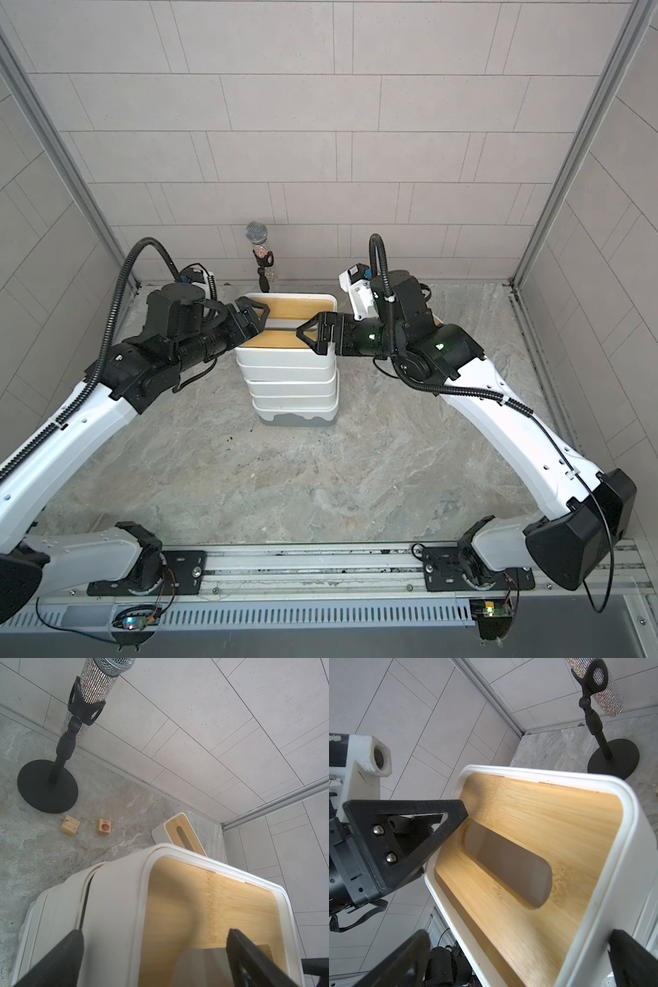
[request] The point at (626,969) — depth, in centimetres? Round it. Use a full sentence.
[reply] Along the camera's viewing axis, the point at (626,969) is 7 cm out.
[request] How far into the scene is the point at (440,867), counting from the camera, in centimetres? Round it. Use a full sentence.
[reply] The camera sees the point at (440,867) at a depth of 21 cm.
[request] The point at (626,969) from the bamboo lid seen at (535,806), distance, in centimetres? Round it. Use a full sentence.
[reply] The distance from the point at (626,969) to the bamboo lid seen at (535,806) is 9 cm.
